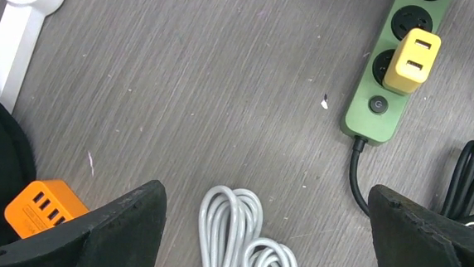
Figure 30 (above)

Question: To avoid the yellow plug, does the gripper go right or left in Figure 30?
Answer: Left

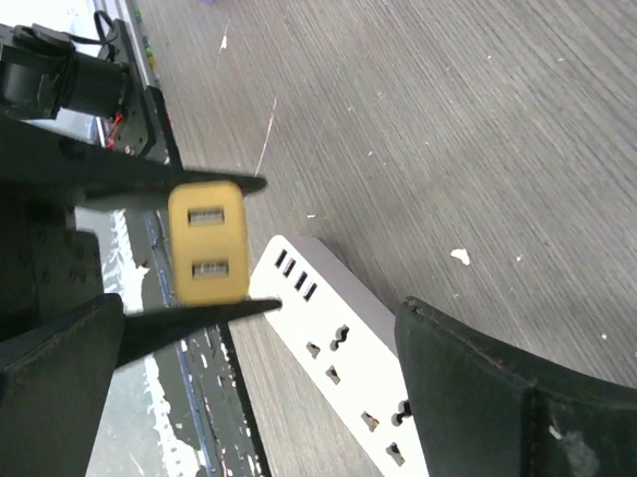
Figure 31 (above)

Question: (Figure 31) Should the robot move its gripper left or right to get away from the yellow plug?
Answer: Right

